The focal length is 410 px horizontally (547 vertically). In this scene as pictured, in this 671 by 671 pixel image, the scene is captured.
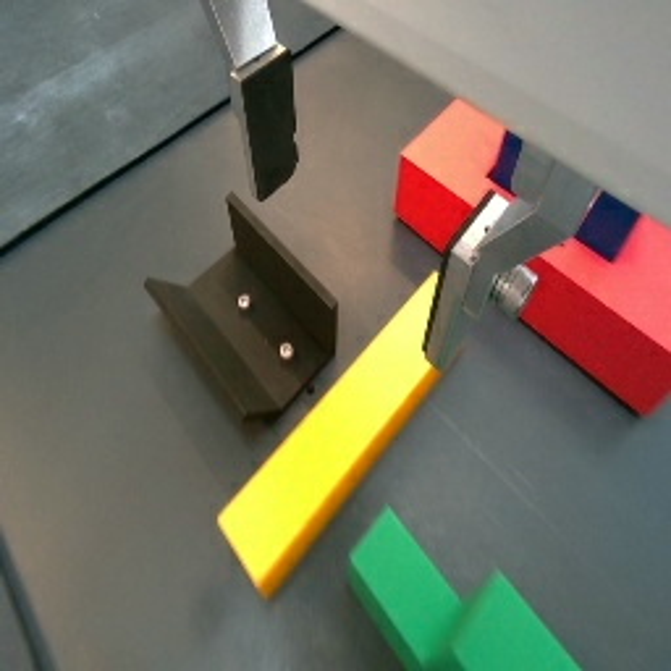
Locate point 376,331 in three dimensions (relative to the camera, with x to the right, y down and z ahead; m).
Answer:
(0.039, -0.002, 0.329)

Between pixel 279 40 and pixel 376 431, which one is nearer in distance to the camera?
pixel 376 431

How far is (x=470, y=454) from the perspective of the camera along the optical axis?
28.3 centimetres

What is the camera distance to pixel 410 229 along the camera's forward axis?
0.378 meters

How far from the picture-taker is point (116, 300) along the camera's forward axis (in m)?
0.345

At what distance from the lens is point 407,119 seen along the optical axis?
17.76 inches

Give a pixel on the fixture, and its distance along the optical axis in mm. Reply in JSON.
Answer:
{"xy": [250, 328], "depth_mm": 322}

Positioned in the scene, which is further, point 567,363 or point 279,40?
point 279,40

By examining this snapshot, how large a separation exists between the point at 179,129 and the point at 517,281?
0.416 m

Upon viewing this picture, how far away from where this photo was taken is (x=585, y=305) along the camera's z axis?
281 millimetres

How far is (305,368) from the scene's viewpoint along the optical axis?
0.307m

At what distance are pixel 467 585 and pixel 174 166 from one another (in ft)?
1.269

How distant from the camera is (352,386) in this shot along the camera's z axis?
0.265 m

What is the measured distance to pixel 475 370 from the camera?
1.025ft

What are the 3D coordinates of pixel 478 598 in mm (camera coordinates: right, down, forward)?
(60, 79, 161)

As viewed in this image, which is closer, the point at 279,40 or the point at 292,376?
the point at 292,376

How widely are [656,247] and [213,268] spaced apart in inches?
13.34

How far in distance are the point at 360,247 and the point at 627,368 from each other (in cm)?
21.3
